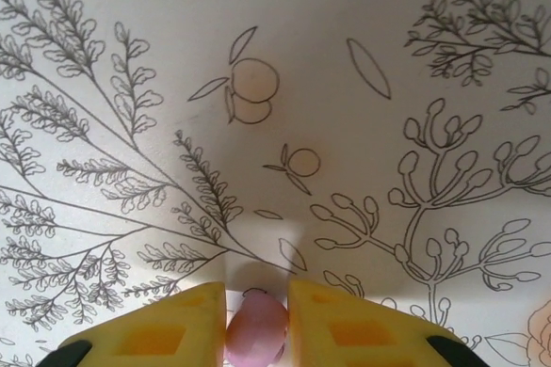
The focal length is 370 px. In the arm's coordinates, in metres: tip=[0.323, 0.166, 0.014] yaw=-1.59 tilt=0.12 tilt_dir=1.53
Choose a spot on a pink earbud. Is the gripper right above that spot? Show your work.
Pink earbud: at (256, 328)
Going straight down, the gripper lands at: (257, 297)
Error right in the image ≈ 0.001 m
Error up in the image ≈ -0.003 m
Image right, in the arm's axes = (cos(yaw), sin(yaw)) = (cos(-1.59), sin(-1.59)) = (-0.019, -1.000)
Image up, in the arm's axes = (-sin(yaw), cos(yaw)) = (1.000, -0.019)
Move = error right * image right + error up * image up = 0.001 * (-0.019, -1.000) + (-0.003) * (1.000, -0.019) = (-0.003, -0.001) m
Goal = tip + move = (0.323, 0.166) + (-0.003, -0.001) = (0.320, 0.165) m
Distance to move = sqrt((-0.003)^2 + (-0.001)^2) = 0.003 m
Lined up (within 0.02 m)? 0.003 < 0.02, so yes
